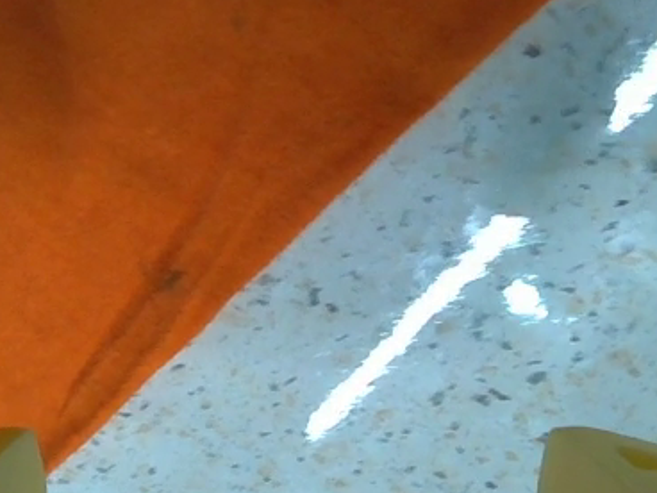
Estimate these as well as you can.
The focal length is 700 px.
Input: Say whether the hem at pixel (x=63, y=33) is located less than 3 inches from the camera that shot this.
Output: No.
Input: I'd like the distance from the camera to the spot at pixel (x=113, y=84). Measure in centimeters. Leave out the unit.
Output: 12.0
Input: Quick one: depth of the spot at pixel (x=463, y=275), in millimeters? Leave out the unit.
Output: 130
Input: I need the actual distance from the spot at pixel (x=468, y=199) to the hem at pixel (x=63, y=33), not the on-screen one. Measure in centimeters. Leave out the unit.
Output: 7.6
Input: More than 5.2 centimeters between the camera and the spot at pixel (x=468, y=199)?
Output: Yes.
